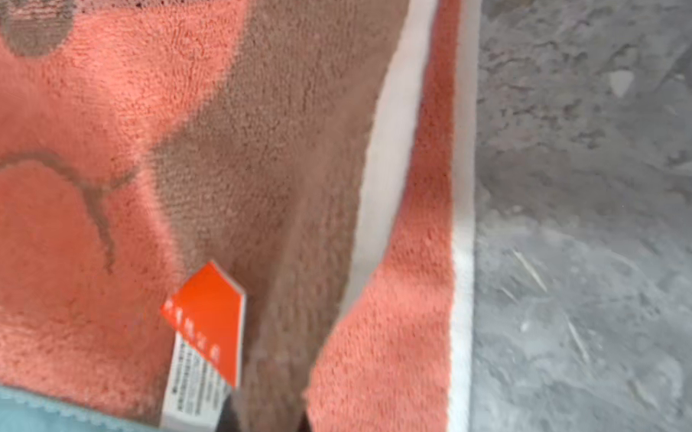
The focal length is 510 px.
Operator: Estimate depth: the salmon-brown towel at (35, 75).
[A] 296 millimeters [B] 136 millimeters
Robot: [B]
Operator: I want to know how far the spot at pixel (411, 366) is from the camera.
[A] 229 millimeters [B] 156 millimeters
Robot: [B]
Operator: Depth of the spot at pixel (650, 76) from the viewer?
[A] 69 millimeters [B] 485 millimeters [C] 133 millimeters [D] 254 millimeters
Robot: [C]
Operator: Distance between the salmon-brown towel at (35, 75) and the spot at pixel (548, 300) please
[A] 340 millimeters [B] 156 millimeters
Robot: [B]
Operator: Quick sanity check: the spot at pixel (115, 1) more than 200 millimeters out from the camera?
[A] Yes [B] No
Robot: [B]
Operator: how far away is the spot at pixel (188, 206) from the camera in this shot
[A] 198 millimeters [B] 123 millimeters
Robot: [B]
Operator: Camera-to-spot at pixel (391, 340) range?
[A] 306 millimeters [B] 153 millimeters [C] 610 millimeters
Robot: [B]
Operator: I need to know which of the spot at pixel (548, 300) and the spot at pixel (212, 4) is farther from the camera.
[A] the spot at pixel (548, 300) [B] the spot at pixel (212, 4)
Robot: [A]
